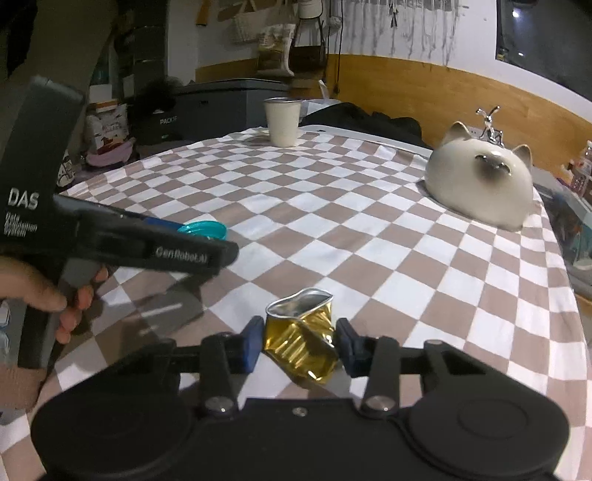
Q1. is the spot at pixel (158,280) more distant from the lens than the spot at pixel (71,328)
A) No
B) Yes
A1. B) Yes

Q2. Can you see whether the spot at pixel (281,234) or the spot at pixel (392,174) is farther from the camera?
A) the spot at pixel (281,234)
B) the spot at pixel (392,174)
A2. B) the spot at pixel (392,174)

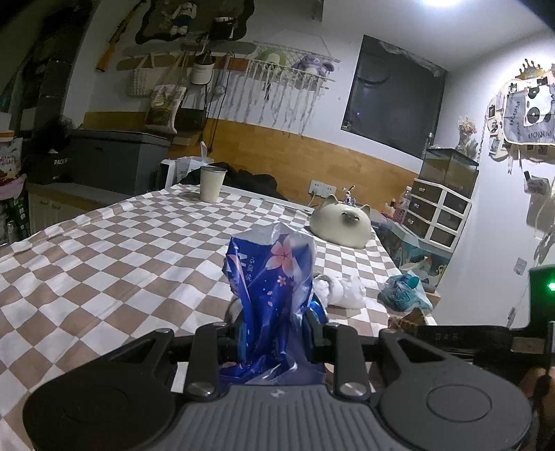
Q3. is the spot at pixel (295,176) more distant from the lens than the spot at pixel (414,286)
A) Yes
B) No
A3. A) Yes

